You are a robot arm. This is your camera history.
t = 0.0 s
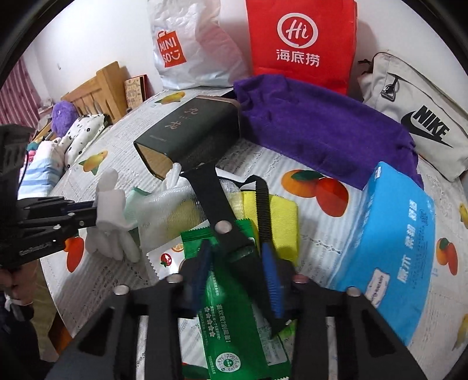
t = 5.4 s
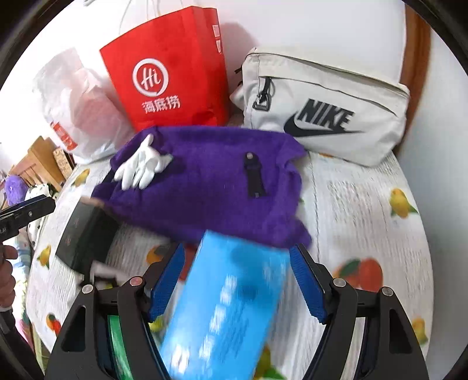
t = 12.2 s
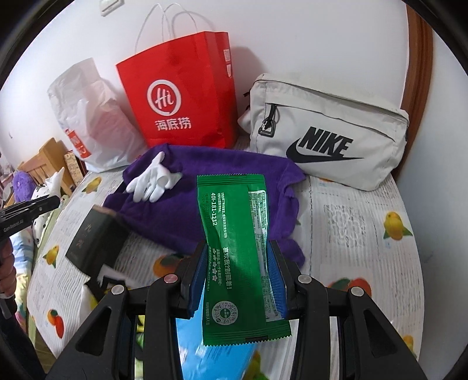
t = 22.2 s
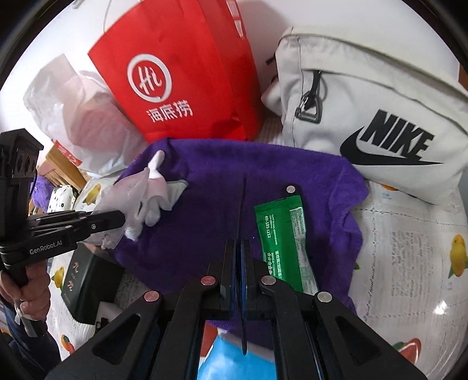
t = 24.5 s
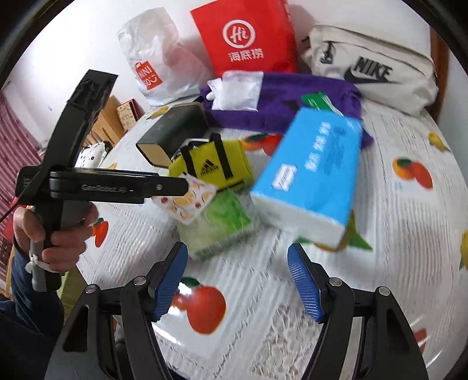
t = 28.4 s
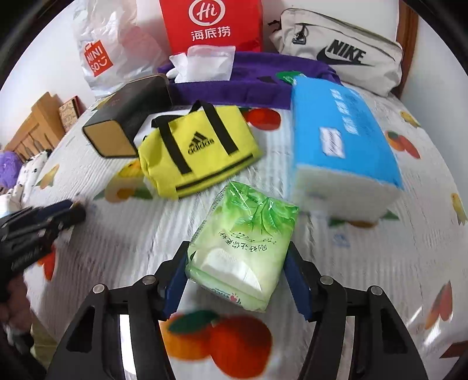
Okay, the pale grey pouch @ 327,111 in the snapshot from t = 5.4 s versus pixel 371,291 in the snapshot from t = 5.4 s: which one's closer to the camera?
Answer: pixel 371,291 in the snapshot from t = 5.4 s
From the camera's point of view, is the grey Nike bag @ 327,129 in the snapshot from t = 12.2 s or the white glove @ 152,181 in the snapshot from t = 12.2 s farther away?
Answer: white glove
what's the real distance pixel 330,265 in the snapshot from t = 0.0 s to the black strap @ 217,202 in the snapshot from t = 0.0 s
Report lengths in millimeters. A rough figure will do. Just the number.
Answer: 120
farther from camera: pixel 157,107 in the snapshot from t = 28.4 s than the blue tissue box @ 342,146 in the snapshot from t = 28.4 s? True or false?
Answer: True.
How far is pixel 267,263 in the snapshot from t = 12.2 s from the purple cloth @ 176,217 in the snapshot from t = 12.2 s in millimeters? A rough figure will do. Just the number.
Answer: 228
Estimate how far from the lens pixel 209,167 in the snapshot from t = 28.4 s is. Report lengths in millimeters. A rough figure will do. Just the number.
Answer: 157
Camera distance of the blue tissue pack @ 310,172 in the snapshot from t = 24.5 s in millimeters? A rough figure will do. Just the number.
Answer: 148
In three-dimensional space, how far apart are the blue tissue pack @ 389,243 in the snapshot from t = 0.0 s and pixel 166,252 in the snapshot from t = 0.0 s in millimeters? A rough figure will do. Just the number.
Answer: 163
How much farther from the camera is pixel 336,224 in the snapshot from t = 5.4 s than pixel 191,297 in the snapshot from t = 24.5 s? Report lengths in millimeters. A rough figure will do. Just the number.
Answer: 56
